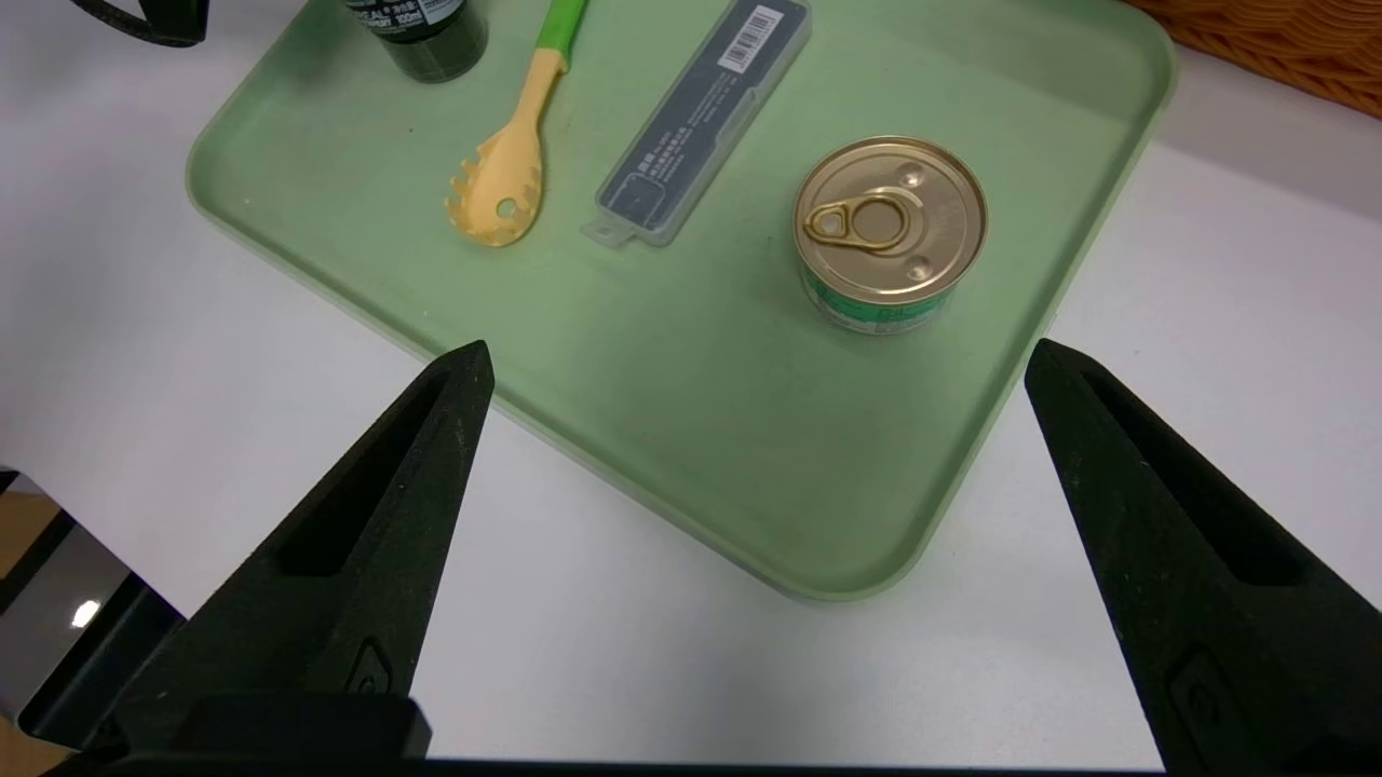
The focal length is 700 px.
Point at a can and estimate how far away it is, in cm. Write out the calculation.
Pixel: (890, 228)
Opposite edges: (809, 176), (956, 284)
Size in pixels = √((956 − 809)² + (284 − 176)²) = 182 px
True size ≈ 6.5 cm
Depth = focal length × true size ÷ size in pixels = 700 × 6.5 ÷ 182 = 25.0 cm
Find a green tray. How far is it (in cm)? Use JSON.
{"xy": [784, 427], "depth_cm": 26.6}
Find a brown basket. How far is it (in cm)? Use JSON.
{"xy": [1308, 41], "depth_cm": 24.9}
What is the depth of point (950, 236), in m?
0.239
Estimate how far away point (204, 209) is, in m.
0.333
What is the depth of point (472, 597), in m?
0.269
